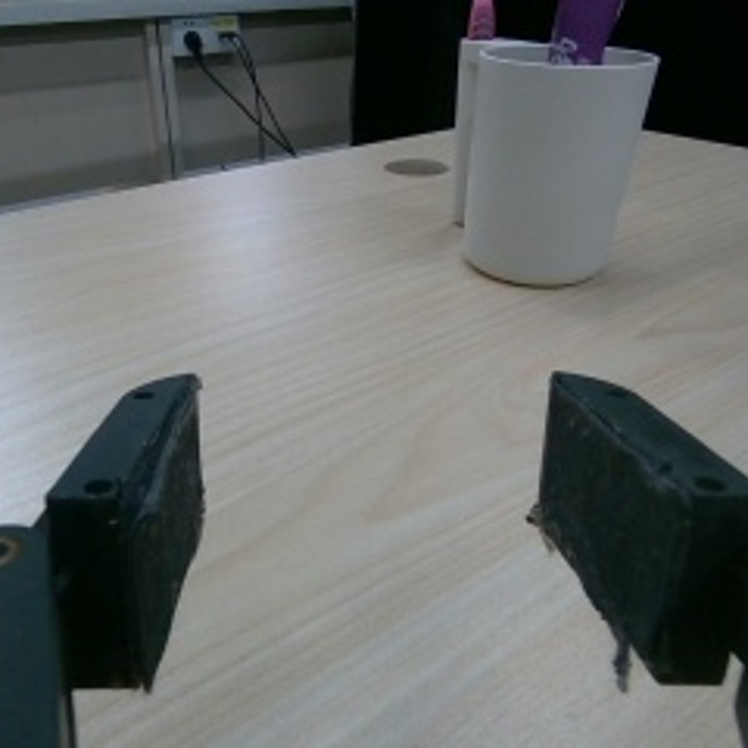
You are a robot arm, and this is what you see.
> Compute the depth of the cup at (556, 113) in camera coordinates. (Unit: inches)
About 10.7 in from the camera.
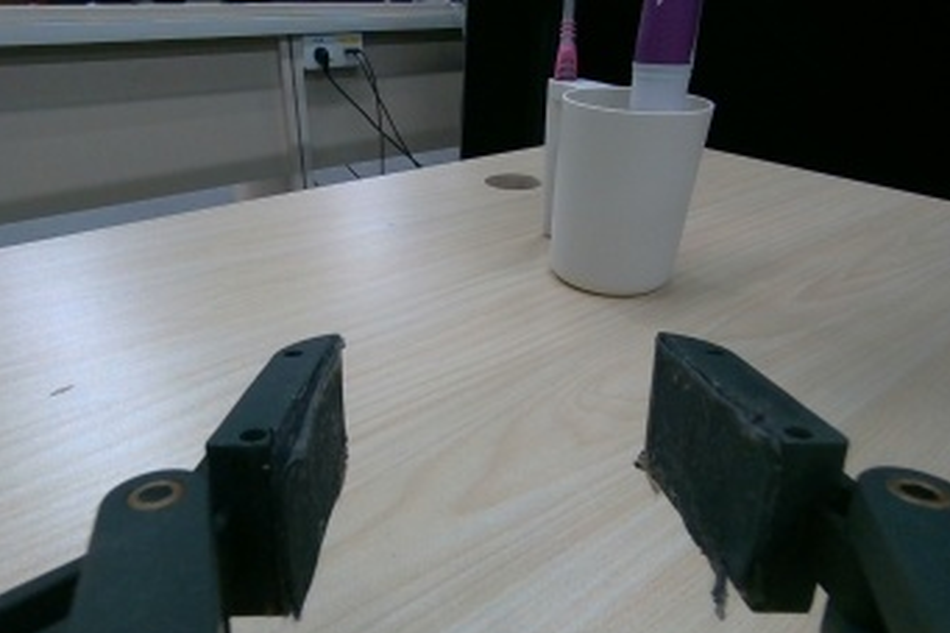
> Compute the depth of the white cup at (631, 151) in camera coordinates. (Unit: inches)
About 11.2 in from the camera.
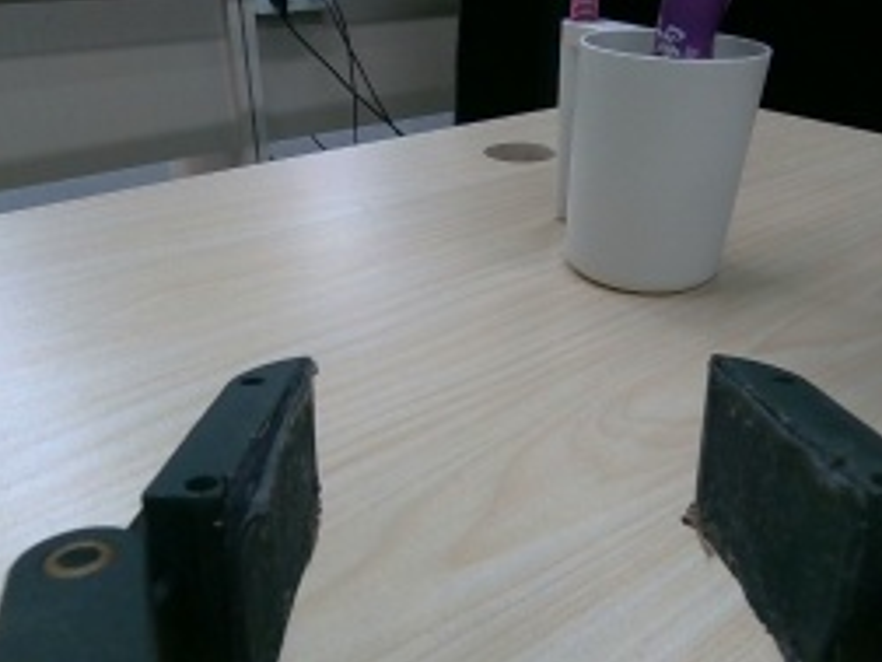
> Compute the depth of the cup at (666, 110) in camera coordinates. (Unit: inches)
About 11.1 in from the camera.
